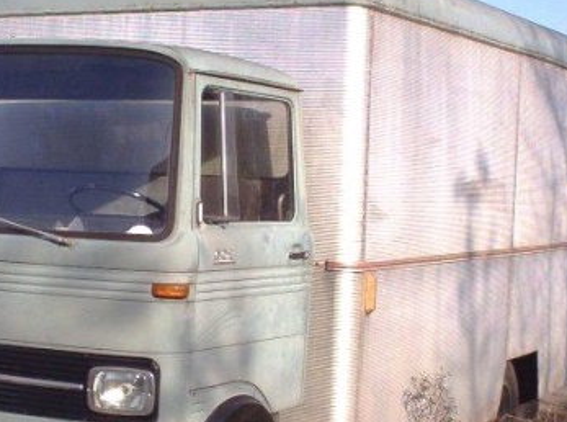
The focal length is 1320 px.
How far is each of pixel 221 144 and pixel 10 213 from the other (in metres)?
0.99

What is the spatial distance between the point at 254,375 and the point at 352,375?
0.90 m

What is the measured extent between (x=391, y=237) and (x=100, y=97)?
2.13m

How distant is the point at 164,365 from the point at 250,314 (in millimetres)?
750

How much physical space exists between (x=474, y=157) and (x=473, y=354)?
131 cm

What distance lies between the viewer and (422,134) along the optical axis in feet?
25.1

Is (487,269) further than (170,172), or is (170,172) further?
(487,269)

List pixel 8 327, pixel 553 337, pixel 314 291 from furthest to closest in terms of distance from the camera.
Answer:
pixel 553 337, pixel 314 291, pixel 8 327

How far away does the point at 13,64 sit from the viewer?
6.00 metres

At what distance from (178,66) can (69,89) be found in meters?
0.52

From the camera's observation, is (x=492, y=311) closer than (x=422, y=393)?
No

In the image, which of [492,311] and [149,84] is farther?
[492,311]

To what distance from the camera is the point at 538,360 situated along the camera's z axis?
34.2 ft

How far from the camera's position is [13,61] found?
6.00m

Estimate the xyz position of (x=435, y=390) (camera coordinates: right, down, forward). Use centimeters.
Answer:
(90, 106, 784)

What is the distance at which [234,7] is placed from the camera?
7022 mm

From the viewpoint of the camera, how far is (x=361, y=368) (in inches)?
275

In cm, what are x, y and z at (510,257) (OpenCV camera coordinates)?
(160, 33, 946)

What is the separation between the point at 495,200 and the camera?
9.09 meters

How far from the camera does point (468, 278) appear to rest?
8.61m

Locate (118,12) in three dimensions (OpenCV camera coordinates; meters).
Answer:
(-0.92, -1.11, 7.38)

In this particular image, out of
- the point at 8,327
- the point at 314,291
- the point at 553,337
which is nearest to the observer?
the point at 8,327

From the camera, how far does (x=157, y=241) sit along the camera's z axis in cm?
545
